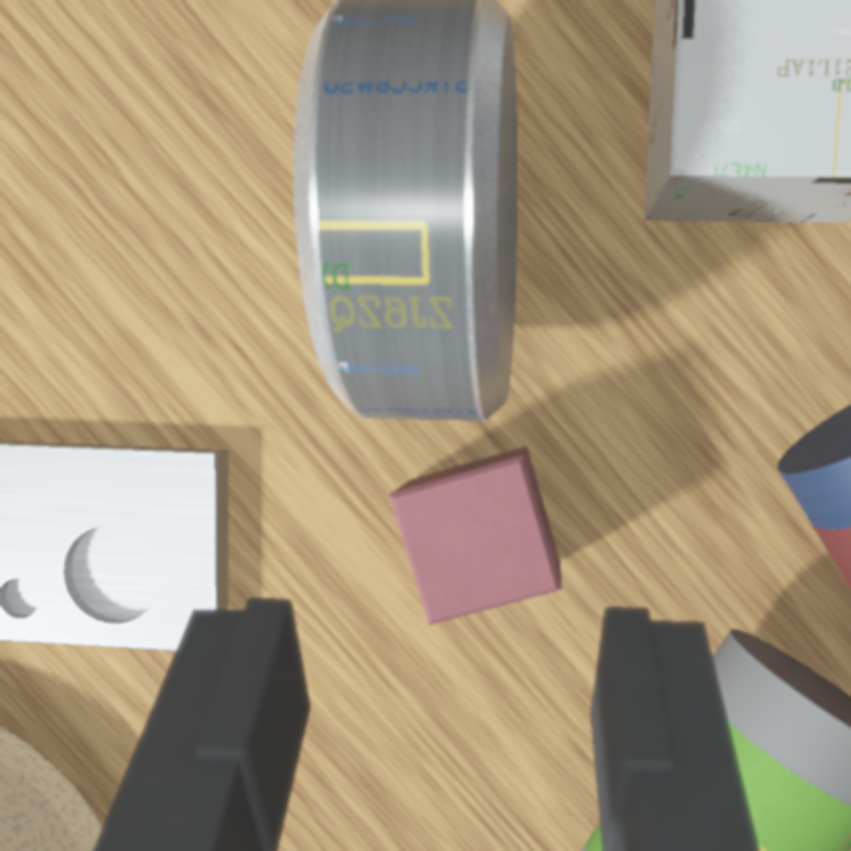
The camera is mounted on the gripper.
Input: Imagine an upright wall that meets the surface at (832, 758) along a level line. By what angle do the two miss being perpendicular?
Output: 1 degree
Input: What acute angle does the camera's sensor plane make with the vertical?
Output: 81 degrees
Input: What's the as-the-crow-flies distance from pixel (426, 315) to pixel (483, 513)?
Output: 6 cm
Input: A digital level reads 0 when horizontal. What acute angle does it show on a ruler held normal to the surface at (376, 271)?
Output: 71 degrees
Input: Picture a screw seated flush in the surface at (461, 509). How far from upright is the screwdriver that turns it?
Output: 0 degrees
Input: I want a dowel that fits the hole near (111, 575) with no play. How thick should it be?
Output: 3 cm
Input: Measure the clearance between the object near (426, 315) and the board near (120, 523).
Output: 5 cm
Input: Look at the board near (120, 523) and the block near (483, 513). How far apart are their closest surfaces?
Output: 5 cm
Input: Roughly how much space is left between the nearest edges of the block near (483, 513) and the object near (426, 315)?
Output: 1 cm
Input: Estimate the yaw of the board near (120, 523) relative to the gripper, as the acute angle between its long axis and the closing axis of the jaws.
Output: 1 degree
